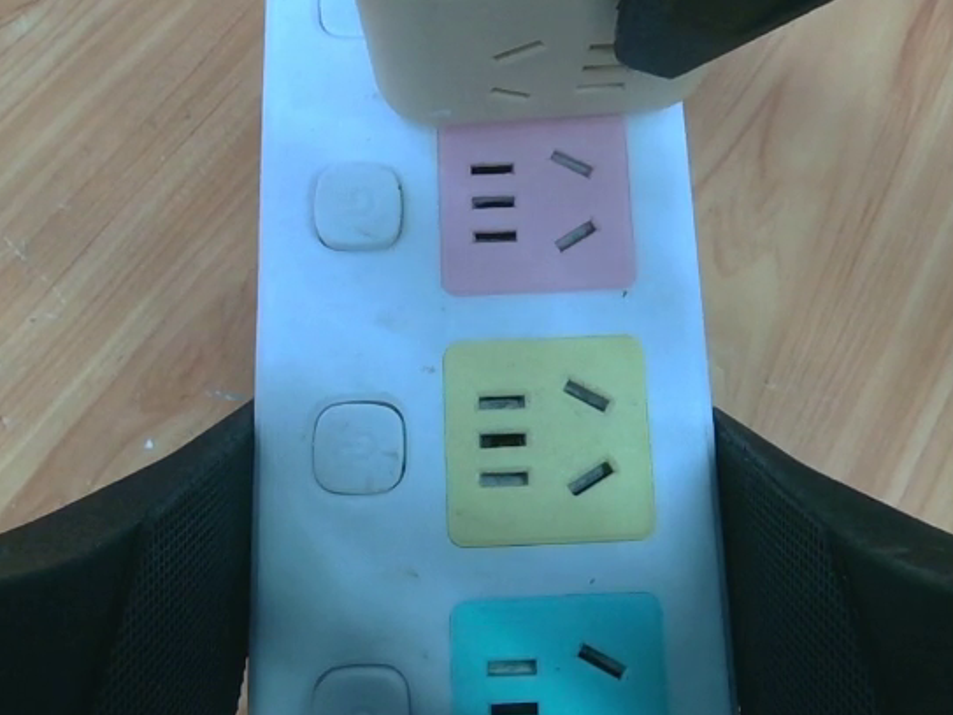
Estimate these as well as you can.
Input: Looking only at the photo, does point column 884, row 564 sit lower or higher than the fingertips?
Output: lower
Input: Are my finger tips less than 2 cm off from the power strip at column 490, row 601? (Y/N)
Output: N
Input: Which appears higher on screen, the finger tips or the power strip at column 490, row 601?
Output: the finger tips
